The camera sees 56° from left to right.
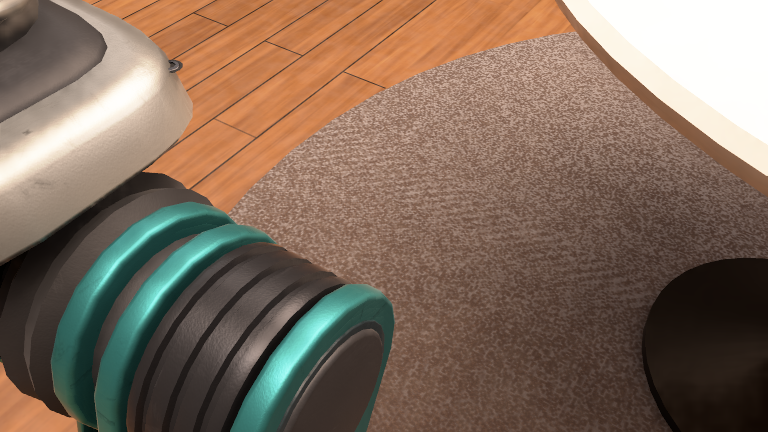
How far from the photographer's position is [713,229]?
1.501m

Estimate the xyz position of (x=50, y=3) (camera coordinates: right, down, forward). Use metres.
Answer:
(-0.121, -0.077, 0.262)

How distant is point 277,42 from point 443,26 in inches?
18.92

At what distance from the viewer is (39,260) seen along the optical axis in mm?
221

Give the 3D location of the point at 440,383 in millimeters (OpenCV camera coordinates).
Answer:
(93, 277, 1196)

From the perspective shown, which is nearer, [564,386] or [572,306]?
[564,386]

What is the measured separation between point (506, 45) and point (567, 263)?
822mm

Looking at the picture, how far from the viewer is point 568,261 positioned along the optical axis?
4.639ft

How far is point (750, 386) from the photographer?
114.4 centimetres

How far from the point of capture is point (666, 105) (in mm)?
527

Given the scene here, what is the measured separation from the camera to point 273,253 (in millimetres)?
230

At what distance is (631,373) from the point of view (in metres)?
1.229

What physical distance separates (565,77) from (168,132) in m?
1.779

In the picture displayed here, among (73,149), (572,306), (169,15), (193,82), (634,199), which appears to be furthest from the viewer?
(169,15)

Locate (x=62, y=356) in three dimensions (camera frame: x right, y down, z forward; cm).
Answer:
(-9.6, 4.2, 21.6)

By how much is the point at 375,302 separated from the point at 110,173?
9.2 cm

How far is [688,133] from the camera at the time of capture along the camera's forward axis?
0.524 m

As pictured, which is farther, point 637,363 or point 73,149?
point 637,363

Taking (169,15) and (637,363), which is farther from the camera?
(169,15)

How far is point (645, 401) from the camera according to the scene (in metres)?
1.190

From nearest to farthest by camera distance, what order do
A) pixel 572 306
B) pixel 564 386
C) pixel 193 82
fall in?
1. pixel 564 386
2. pixel 572 306
3. pixel 193 82

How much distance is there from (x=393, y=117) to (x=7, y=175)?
61.11 inches

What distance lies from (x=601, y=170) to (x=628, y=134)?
0.170 meters
